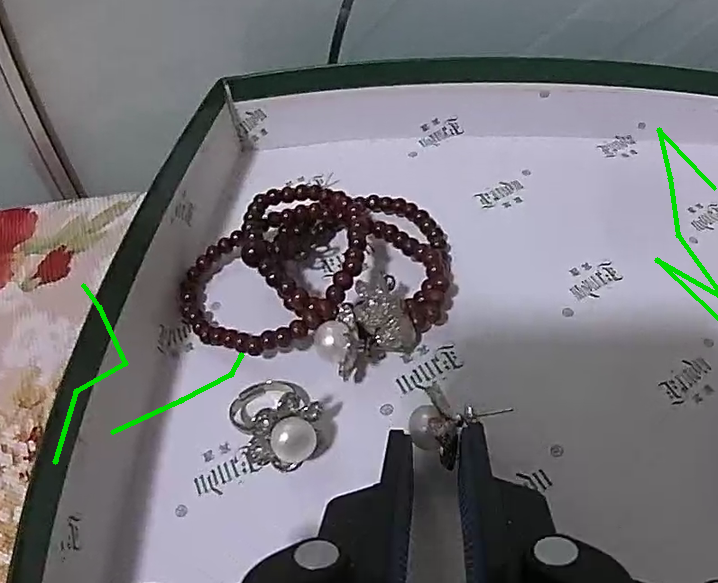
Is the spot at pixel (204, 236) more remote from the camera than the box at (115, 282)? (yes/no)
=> yes
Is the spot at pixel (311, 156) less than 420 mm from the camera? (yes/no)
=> yes
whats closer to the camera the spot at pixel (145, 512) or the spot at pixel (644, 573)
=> The spot at pixel (644, 573) is nearer the lens.
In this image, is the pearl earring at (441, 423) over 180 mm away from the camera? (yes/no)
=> no
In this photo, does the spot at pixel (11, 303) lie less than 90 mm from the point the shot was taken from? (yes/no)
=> no
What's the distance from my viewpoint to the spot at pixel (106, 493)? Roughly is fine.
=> Looks like 118 mm.
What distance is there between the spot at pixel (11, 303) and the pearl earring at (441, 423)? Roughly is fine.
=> My estimate is 170 mm.
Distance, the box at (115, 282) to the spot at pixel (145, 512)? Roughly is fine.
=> Approximately 59 mm.
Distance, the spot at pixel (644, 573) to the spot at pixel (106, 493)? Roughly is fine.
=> 126 mm
